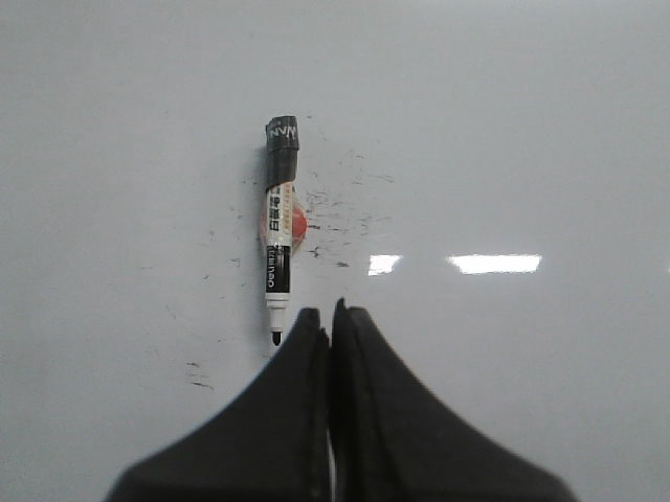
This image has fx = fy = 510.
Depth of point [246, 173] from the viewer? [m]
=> around 0.341 m
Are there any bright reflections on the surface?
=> Yes, bright white reflections of light show on the right side of the glossy surface.
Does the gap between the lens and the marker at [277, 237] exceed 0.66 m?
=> nope
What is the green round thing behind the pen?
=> The round thing there is red, not green; I can't tell what it is.
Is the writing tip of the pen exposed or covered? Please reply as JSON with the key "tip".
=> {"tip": "exposed"}
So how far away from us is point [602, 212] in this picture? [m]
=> around 0.338 m
